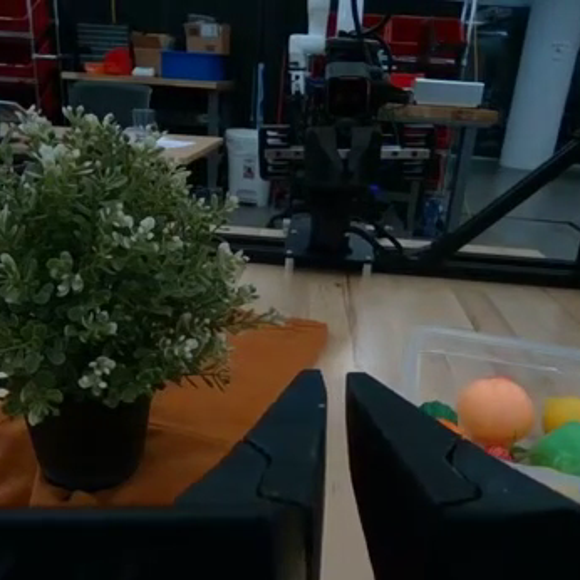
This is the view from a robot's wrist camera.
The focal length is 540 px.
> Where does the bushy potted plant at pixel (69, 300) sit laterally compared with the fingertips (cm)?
Left 10.9 cm.
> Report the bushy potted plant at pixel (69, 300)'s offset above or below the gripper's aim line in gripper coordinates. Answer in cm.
Down 2.5 cm.
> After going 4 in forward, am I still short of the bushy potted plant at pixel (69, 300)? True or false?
True.
